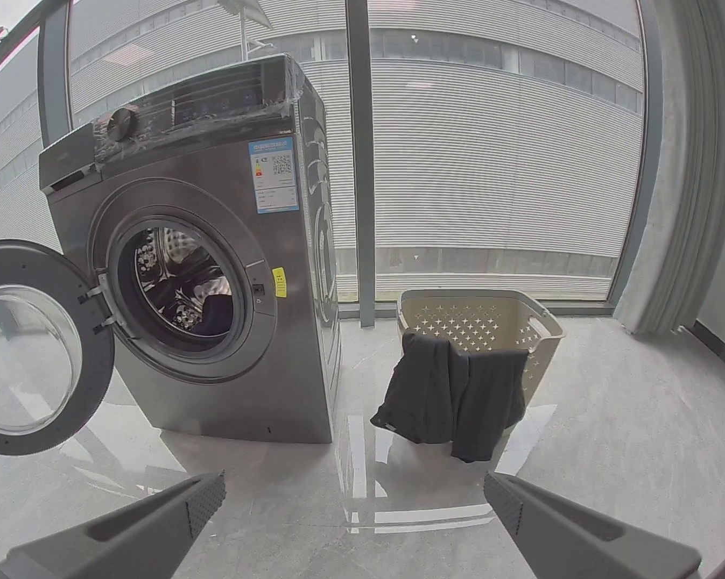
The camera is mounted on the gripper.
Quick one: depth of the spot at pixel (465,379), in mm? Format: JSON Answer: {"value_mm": 528}
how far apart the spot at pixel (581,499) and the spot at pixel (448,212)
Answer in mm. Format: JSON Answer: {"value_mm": 1138}
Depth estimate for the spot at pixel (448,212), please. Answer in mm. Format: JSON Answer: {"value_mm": 1209}
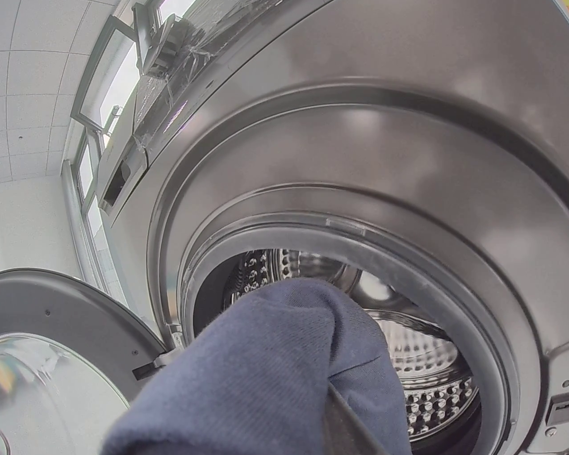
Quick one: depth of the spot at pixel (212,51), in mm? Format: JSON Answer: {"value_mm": 135}
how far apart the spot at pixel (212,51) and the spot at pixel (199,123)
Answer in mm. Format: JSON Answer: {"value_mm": 52}
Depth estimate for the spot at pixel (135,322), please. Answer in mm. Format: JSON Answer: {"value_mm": 254}
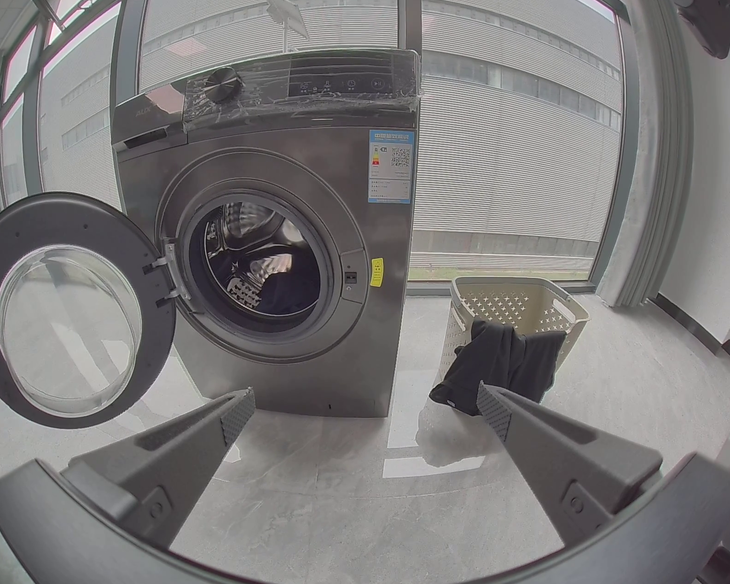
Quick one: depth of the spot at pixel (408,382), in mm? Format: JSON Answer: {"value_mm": 784}
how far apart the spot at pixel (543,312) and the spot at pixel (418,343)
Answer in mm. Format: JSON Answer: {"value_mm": 483}
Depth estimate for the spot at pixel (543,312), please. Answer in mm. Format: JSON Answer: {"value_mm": 701}
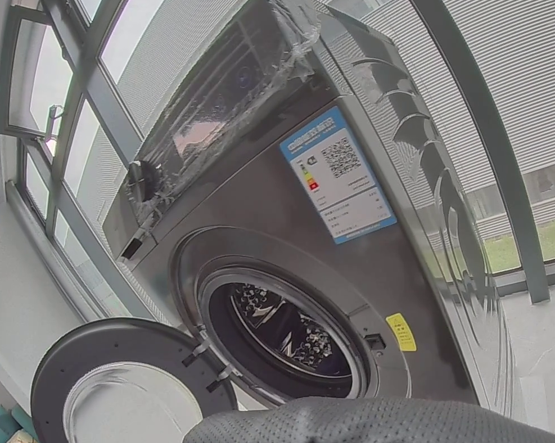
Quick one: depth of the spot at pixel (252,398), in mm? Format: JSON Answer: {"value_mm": 583}
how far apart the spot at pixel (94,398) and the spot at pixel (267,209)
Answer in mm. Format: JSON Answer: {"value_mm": 525}
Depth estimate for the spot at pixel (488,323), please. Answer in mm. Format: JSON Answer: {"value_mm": 363}
